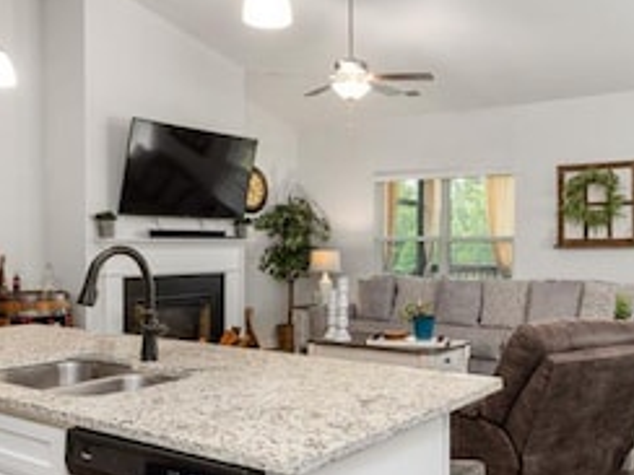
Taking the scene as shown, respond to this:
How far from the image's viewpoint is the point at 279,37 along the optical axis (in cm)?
675

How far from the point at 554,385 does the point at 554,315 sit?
355cm

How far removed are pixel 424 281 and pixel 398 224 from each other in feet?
3.43

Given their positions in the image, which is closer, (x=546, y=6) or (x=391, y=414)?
(x=391, y=414)

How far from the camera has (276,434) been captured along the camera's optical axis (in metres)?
1.52

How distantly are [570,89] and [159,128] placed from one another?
3.69 meters

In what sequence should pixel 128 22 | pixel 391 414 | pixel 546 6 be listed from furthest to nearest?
pixel 128 22 → pixel 546 6 → pixel 391 414

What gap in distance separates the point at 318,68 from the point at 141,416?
5923 mm

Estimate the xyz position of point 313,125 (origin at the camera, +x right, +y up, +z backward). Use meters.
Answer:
(0.01, 1.29, -8.74)

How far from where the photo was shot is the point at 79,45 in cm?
615

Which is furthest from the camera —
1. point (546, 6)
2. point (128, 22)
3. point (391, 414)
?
point (128, 22)

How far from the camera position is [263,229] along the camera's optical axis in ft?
27.8

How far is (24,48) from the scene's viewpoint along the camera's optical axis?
20.7ft

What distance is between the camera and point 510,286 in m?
6.87

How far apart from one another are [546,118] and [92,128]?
4.13m

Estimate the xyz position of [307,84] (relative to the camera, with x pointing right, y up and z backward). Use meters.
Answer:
(-0.05, 1.56, -7.71)

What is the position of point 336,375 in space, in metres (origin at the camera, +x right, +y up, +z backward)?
(0.07, -0.41, -2.20)

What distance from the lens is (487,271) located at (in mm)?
7638

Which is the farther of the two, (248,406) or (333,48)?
(333,48)

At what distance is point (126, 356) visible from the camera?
2730mm

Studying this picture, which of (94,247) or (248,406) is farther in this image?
(94,247)

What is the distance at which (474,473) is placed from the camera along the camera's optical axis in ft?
7.44

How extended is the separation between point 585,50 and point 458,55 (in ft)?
3.60
